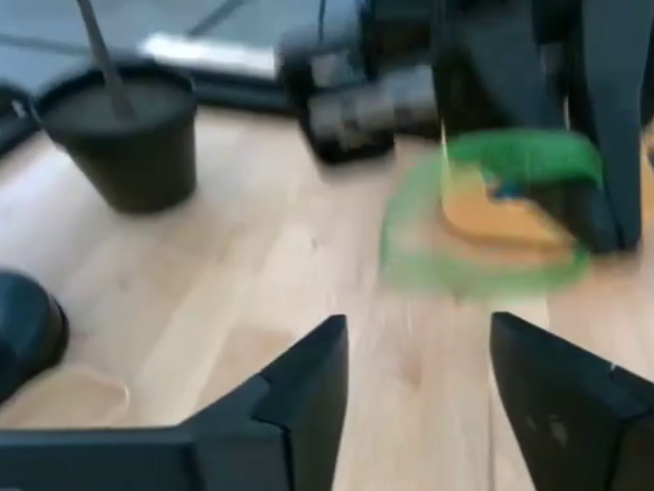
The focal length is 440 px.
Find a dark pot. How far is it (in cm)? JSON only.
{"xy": [134, 154], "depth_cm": 33.9}
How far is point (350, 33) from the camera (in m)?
0.152
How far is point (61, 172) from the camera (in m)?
0.433
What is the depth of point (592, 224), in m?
0.110
